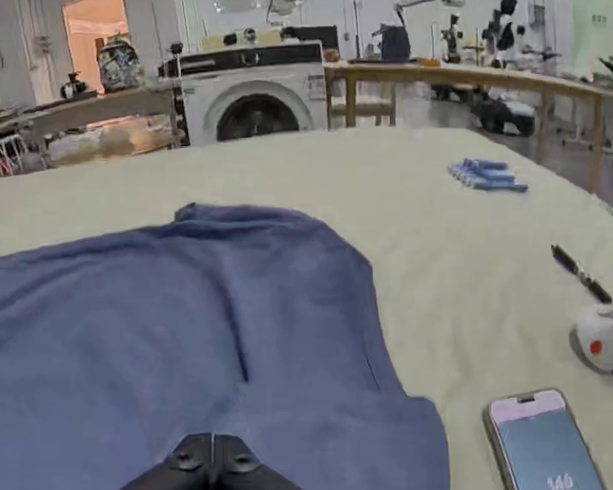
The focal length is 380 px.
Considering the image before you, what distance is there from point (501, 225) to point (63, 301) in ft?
1.967

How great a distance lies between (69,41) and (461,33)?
6.718m

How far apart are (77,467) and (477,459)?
0.923 feet

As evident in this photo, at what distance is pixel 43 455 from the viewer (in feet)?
0.659

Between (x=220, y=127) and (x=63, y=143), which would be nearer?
(x=220, y=127)

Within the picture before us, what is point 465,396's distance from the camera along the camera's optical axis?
0.274 m

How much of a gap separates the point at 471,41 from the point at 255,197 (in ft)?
22.428

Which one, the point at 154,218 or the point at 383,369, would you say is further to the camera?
the point at 154,218

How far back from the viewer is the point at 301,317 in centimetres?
34.7

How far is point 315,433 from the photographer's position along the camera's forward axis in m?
0.237

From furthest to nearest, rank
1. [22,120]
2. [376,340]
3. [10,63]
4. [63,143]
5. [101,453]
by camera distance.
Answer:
[10,63], [63,143], [22,120], [376,340], [101,453]

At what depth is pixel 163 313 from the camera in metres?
0.348

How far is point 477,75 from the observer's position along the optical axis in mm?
1547

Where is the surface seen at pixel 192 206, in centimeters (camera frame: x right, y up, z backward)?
(-15.9, 5.6, -51.5)

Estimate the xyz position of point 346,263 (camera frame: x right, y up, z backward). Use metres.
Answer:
(0.043, -0.019, -0.407)

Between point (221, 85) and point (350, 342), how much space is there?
1404 millimetres

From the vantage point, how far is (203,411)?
25.7 centimetres

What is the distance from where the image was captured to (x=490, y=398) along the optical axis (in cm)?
27.0

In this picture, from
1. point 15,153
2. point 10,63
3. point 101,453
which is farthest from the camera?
point 10,63

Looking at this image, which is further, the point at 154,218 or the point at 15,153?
the point at 15,153

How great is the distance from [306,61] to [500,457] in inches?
60.13

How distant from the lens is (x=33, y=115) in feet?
4.649

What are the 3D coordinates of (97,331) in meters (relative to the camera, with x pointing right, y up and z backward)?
(-0.200, -0.084, -0.320)
